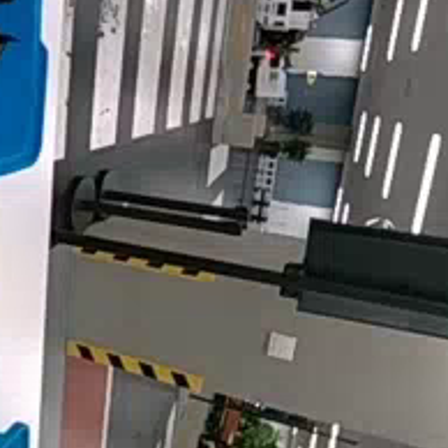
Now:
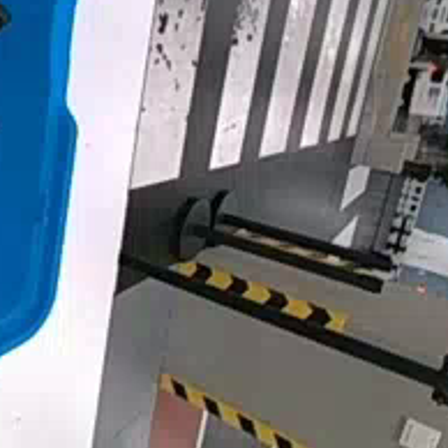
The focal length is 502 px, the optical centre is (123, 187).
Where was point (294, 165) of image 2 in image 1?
[163, 145]
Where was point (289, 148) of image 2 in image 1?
[157, 130]
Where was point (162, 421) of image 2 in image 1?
[73, 382]
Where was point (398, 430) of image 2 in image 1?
[265, 344]
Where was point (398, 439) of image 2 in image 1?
[266, 352]
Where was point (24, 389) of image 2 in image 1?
[8, 238]
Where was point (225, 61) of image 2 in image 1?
[94, 52]
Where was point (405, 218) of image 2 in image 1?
[263, 191]
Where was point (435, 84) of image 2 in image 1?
[273, 69]
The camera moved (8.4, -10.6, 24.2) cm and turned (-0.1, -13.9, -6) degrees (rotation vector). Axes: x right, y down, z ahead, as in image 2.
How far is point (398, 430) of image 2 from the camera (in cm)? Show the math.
Same point in image 1: (265, 344)
Lens distortion: small
Without the rotation = (265, 344) rotated by (0.1, 13.9, 6) degrees = (389, 381)
Disparity in y = 381 - 430 = -49 px
Pixels from centre = 381 - 187 = 194 px
Depth = (focal length · move down - pixels from centre · move ahead) / disparity = (502 · (-10.6) - 194 · 24.2) / (-49) = (-5321.2 - 4694.8) / (-49) = -10016 / (-49) = 204.4 cm
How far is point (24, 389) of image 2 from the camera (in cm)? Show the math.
Same point in image 1: (8, 238)
Lens distortion: small
Without the rotation = (8, 238) rotated by (0.1, 13.9, 6) degrees = (127, 230)
Disparity in y = 230 - 389 = -159 px
Pixels from centre = 230 - 187 = 43 px
Depth = (focal length · move down - pixels from centre · move ahead) / disparity = (502 · (-10.6) - 43 · 24.2) / (-159) = (-5321.2 - 1040.6) / (-159) = -6361.8 / (-159) = 40.0 cm
